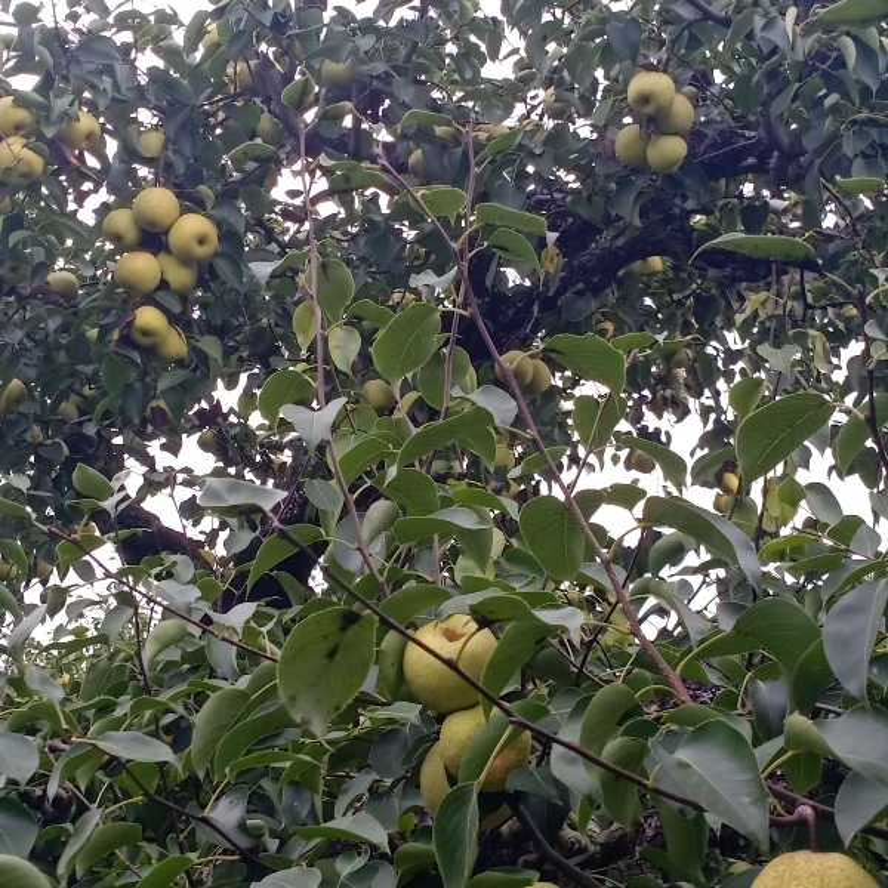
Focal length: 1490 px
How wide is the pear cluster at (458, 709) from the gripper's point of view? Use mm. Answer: roughly 79 millimetres
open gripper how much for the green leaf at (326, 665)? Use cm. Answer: 5.4 centimetres, roughly.
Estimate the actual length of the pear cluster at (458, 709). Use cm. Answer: I'd say 15.2 centimetres.
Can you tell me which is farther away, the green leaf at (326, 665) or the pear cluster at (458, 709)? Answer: The pear cluster is further away.
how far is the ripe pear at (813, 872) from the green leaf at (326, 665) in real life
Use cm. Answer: The distance is about 31.0 centimetres.
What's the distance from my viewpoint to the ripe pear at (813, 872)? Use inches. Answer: The camera is 32.5 inches from the ripe pear at (813, 872).
